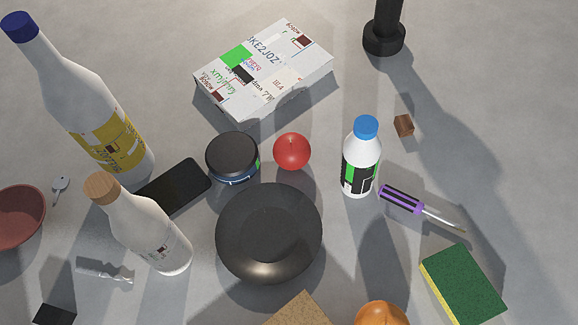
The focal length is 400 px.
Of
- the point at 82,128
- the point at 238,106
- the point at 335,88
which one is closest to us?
the point at 82,128

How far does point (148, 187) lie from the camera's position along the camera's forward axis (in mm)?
643

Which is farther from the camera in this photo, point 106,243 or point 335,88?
point 335,88

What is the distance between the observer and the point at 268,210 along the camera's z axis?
0.61 metres

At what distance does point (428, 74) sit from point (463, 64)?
6.9cm

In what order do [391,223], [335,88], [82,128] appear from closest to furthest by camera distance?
[82,128] → [391,223] → [335,88]

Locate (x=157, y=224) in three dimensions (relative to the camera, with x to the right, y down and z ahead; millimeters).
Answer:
(-152, 71, 466)

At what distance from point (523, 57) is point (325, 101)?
372 mm

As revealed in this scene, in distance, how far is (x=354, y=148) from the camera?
0.52 metres

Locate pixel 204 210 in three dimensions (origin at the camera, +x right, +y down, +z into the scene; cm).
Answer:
(-13.0, 7.4, 62.6)

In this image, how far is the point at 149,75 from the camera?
774 mm

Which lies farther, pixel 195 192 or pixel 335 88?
pixel 335 88

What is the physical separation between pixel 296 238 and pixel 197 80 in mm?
348

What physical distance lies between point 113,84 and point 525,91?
0.75 metres

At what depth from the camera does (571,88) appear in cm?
69.5

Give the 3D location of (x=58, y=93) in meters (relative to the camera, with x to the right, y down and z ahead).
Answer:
(-0.272, -0.081, 0.478)

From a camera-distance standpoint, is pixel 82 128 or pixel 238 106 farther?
pixel 238 106

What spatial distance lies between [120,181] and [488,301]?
1.829 ft

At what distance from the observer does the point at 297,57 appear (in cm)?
72.9

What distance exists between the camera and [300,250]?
1.885 ft

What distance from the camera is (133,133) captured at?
0.60 m

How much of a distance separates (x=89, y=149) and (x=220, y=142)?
187 mm

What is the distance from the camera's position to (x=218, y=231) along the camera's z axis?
1.932 feet
